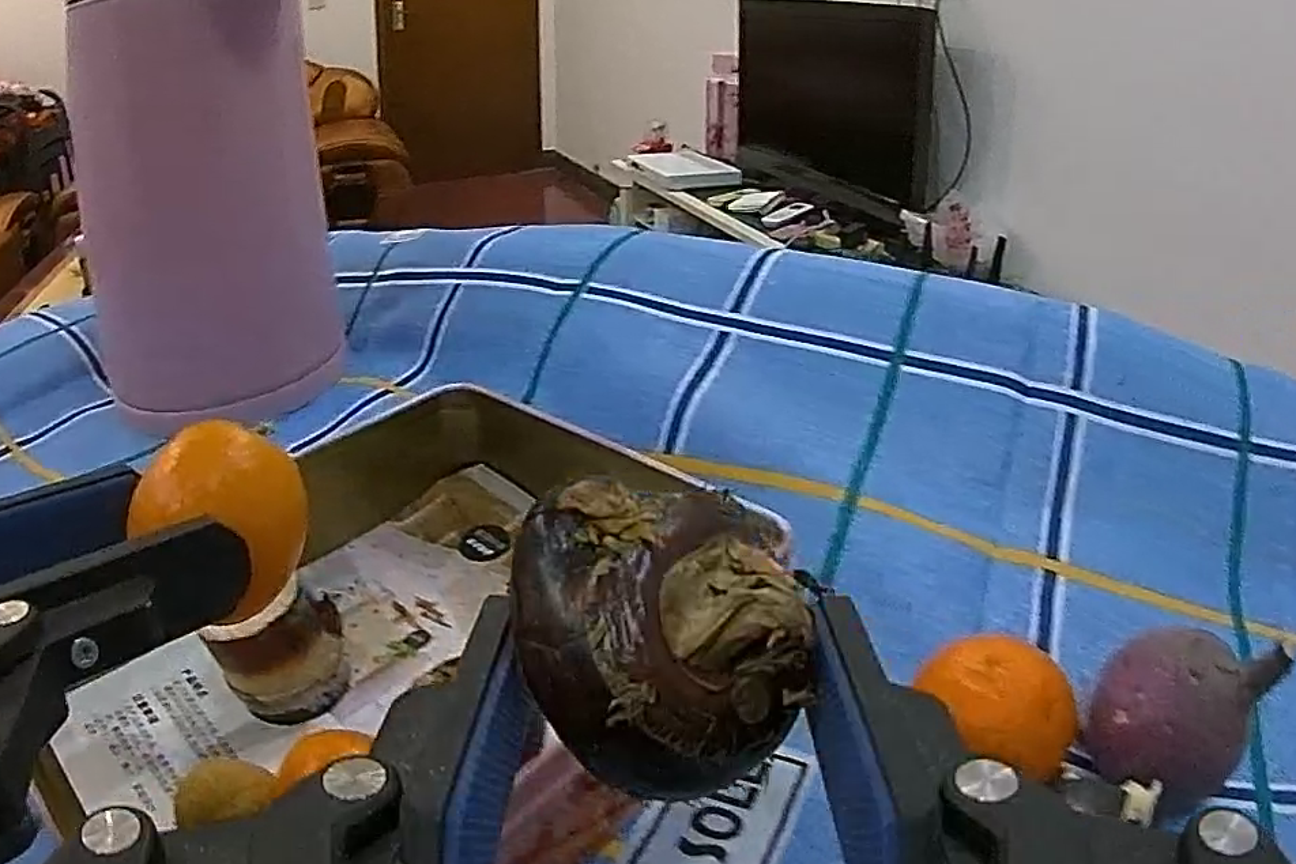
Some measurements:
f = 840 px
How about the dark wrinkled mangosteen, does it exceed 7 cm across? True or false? False
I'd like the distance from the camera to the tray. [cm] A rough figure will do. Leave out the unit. 29
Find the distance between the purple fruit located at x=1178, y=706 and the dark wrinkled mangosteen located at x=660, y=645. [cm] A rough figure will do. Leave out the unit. 16
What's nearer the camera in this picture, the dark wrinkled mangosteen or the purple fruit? dark wrinkled mangosteen
